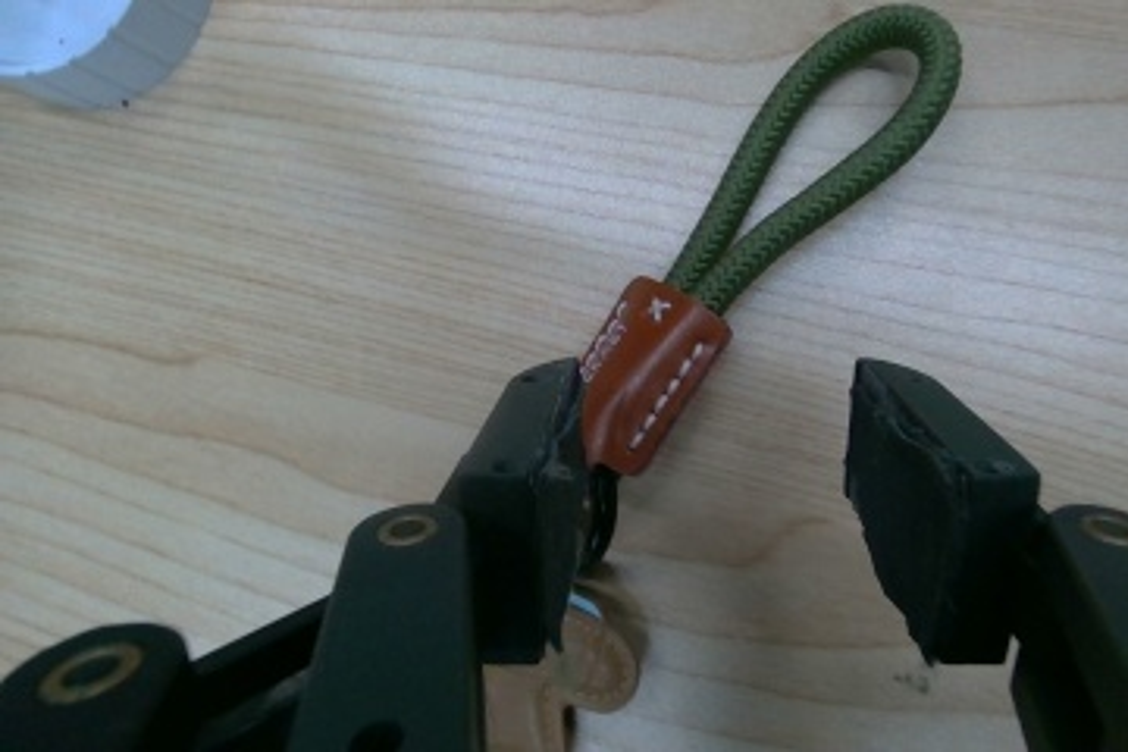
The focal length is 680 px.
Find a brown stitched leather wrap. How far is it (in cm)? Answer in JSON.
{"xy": [662, 339], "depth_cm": 11.9}
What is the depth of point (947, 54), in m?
0.116
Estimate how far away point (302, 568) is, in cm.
14.5
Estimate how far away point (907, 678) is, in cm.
13.1
